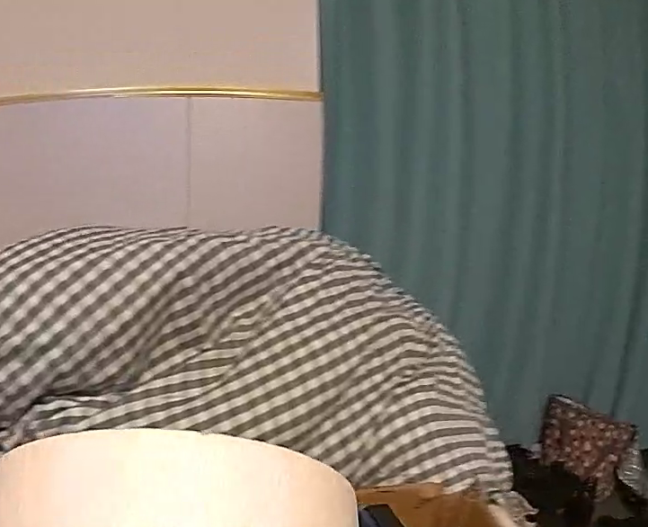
distance camera the spot at pixel (517, 103) about 1.60 m
Between the spot at pixel (277, 44) and the spot at pixel (208, 55), how far is it? about 0.17 m
Kindly provide the distance between the spot at pixel (239, 104) and the spot at pixel (517, 103). about 0.85 m
Measure how far the spot at pixel (359, 235) and the spot at pixel (308, 92) are from each other. about 0.41 m
Would you say the spot at pixel (277, 44) lies more than 3 m from where the camera is? Answer yes or no. no
what is distance of the spot at pixel (208, 55) to the camera about 1.30 m
